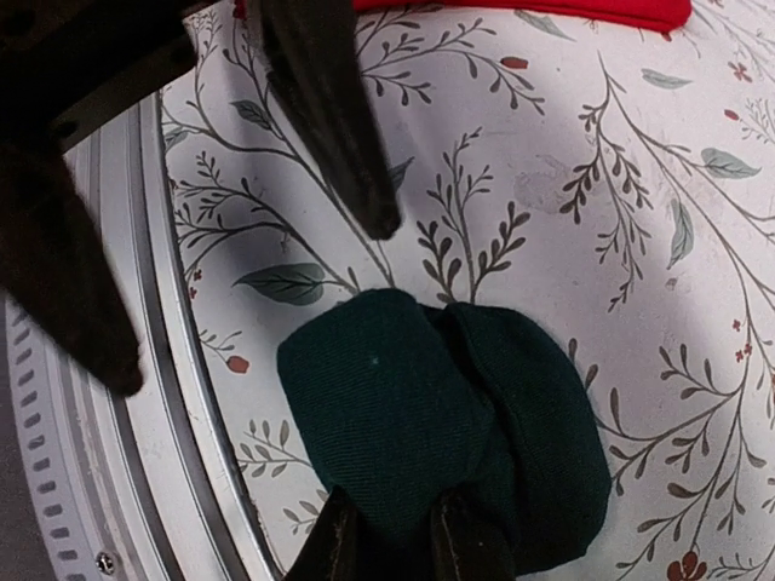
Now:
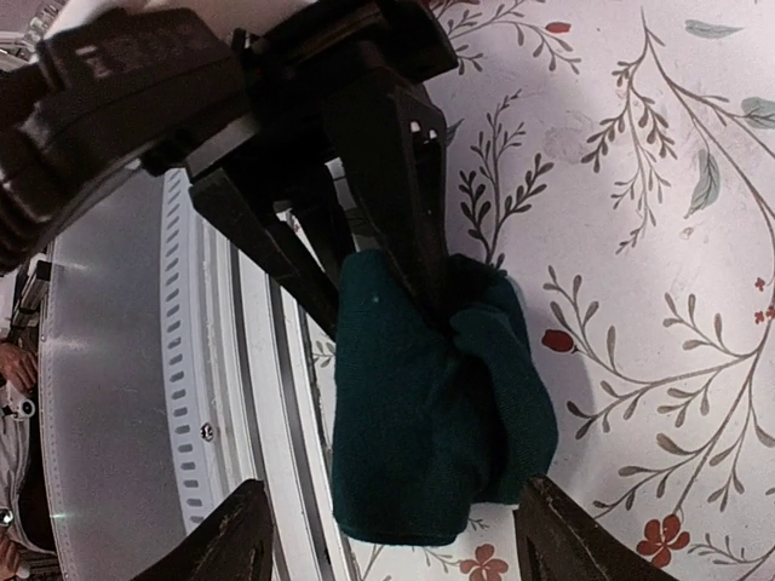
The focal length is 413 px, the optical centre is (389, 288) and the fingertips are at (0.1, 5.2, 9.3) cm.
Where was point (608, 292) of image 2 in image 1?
[605, 353]
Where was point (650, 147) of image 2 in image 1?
[627, 196]
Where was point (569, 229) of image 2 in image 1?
[557, 288]
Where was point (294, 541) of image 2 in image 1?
out of view
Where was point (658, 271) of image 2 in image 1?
[650, 326]
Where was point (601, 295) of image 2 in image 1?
[599, 358]
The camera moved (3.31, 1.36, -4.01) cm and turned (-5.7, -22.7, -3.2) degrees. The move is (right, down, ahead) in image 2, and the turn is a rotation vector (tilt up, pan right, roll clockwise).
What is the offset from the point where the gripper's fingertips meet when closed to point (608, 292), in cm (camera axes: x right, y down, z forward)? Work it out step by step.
Same point in image 1: (605, 353)
Lens distortion: significant, but it mostly cancels in the depth
Without the rotation = (605, 353) rotated by (5.7, 22.7, 3.2) degrees = (875, 349)
Parallax in x = 875 − 608 = 267 px
Pixels from centre = 875 − 389 = 486 px
Depth = (focal length × move right − pixels from centre × move ahead) / parallax = (413 × 3.31 − 486 × (-4.01)) / 267 = (1367.03 − (-1948.86)) / 267 = 3315.89 / 267 = 12.4 cm
Right of the camera ≈ 7.3 cm
Down from the camera ≈ 0.1 cm
From the fingertips = (right, down, depth) − fingertips = (7.3, 0.1, 12.4) − (0.1, 5.2, 9.3) = (7.2, -5.1, 3.1) cm
Is that point where the fingertips would close? no
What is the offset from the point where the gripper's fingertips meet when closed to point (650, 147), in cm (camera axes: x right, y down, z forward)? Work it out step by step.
Same point in image 1: (627, 196)
Lens distortion: significant, but it mostly cancels in the depth
Without the rotation = (627, 196) rotated by (5.7, 22.7, 3.2) degrees = (957, 126)
Parallax in x = 957 − 650 = 307 px
Pixels from centre = 957 − 389 = 568 px
Depth = (focal length × move right − pixels from centre × move ahead) / parallax = (413 × 3.31 − 568 × (-4.01)) / 307 = (1367.03 − (-2277.68)) / 307 = 3644.71 / 307 = 11.9 cm
Right of the camera ≈ 9.1 cm
Down from the camera ≈ -4.9 cm
From the fingertips = (right, down, depth) − fingertips = (9.1, -4.9, 11.9) − (0.1, 5.2, 9.3) = (9.0, -10.1, 2.6) cm
Is that point where the fingertips would close? no
